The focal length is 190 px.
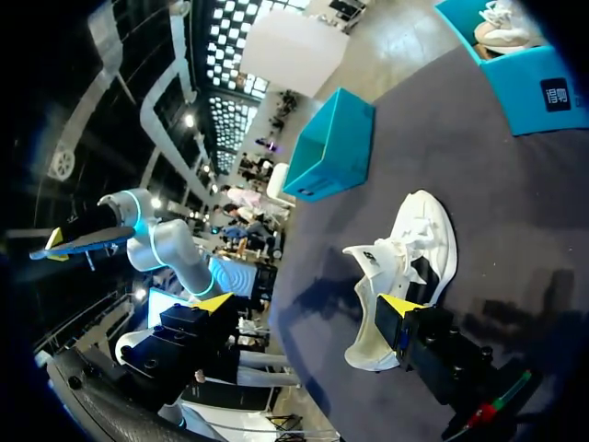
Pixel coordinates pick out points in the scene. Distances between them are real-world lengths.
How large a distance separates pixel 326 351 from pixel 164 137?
6.634 m

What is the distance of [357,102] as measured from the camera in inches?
20.32

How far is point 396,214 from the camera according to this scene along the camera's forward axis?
1.222 ft

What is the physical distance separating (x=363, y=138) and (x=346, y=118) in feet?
0.259

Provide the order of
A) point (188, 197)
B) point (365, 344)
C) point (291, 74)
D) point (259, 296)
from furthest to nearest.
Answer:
point (188, 197) → point (291, 74) → point (259, 296) → point (365, 344)

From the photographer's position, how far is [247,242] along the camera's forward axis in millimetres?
3992

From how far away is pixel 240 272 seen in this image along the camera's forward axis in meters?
3.165

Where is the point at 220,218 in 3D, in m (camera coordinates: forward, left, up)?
(6.049, 2.913, 0.252)

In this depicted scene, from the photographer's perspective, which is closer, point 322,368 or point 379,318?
point 379,318

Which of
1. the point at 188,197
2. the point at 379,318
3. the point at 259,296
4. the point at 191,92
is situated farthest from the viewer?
the point at 188,197

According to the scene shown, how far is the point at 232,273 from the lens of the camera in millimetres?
3109

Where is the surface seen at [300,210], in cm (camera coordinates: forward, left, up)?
(94.4, 3.3, 7.7)

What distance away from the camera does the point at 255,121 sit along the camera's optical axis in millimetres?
5756

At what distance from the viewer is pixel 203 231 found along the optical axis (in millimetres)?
6151

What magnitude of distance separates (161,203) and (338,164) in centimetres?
693.4

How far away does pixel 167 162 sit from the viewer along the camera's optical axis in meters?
4.863

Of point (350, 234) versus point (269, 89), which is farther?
point (269, 89)

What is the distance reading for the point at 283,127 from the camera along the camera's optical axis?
240.12 inches

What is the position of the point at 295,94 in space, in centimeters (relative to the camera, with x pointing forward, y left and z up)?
(521.5, 36.7, 426.0)

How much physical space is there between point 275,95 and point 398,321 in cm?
675.2

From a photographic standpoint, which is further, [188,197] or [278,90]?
[188,197]

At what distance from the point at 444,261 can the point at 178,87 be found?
705.2cm

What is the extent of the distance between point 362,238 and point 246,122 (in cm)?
714.7
